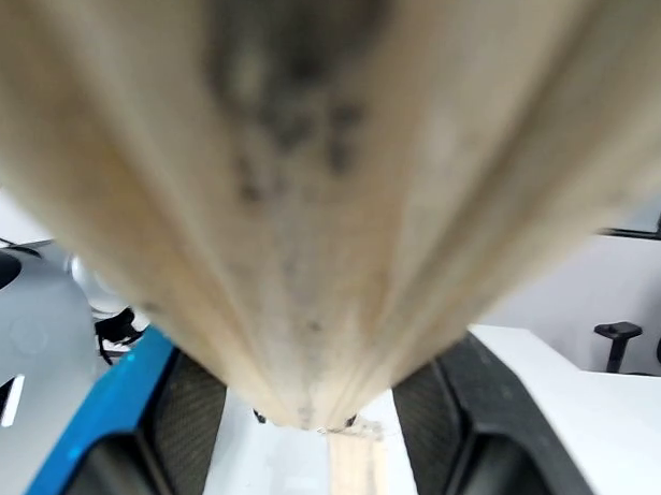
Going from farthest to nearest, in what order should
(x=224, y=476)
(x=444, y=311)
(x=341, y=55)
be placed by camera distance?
(x=224, y=476)
(x=444, y=311)
(x=341, y=55)

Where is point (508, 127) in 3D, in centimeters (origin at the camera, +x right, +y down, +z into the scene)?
(2.0, -1.3, 3.7)

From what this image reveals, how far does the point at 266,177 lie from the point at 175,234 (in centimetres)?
1.5

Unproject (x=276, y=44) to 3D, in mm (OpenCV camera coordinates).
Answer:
(-5, -20, 33)

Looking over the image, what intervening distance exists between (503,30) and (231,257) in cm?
3.8

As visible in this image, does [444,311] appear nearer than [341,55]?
No

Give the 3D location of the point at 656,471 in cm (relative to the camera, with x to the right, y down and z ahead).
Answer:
(47.2, 32.5, 45.4)

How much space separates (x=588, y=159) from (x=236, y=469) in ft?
1.60

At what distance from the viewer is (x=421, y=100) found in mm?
35

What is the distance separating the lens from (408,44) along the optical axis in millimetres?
33

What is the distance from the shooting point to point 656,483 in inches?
17.05

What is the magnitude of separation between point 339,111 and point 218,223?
0.74 inches

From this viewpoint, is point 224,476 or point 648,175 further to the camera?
point 224,476

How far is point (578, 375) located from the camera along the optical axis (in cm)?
69.2

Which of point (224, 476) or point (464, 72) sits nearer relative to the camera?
point (464, 72)

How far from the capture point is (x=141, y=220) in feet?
0.13

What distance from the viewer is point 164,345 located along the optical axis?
63mm

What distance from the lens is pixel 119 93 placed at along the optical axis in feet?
0.11

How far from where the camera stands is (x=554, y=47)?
1.39 inches

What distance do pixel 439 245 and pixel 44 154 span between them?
0.05m

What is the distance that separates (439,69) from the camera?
0.113ft

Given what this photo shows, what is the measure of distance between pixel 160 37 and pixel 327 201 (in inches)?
0.92

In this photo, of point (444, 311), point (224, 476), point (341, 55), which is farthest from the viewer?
point (224, 476)
